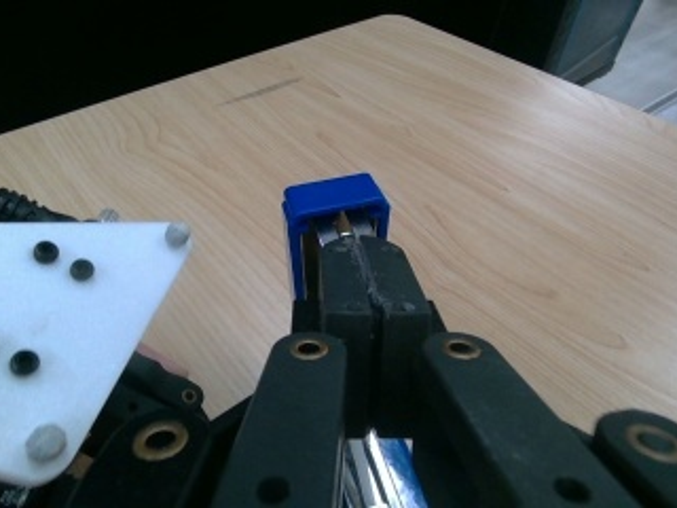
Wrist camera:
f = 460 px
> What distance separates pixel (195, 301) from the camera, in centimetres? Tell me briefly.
That's 25.4 centimetres.
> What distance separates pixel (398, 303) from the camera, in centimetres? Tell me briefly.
That's 7.9 centimetres.
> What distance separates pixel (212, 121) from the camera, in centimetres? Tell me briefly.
That's 38.5 centimetres.
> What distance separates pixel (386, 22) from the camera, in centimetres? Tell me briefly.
That's 54.2 centimetres.
